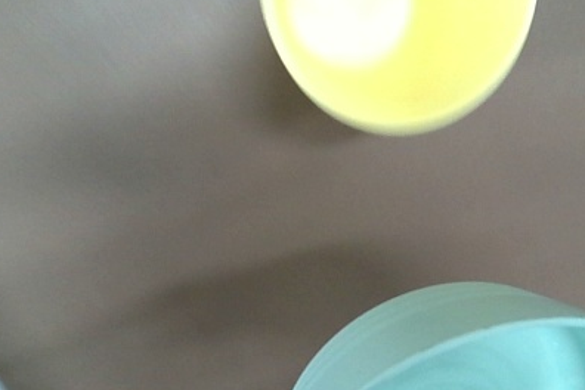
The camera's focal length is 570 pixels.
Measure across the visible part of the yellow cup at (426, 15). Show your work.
Actual span ≈ 8.0 cm
Endpoints: (265, 15), (531, 15)
Span in the image = 531 - 265 = 266 px
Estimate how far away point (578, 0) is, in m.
0.235
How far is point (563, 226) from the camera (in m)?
0.277
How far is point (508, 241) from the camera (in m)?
0.276
